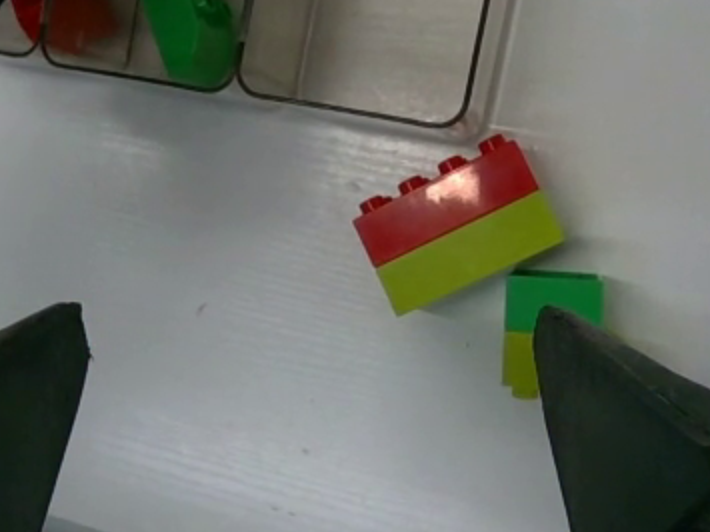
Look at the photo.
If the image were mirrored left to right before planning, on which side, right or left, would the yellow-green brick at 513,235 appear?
Left.
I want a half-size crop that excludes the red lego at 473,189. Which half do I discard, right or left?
Right.
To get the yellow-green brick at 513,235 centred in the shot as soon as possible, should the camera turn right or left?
Right.
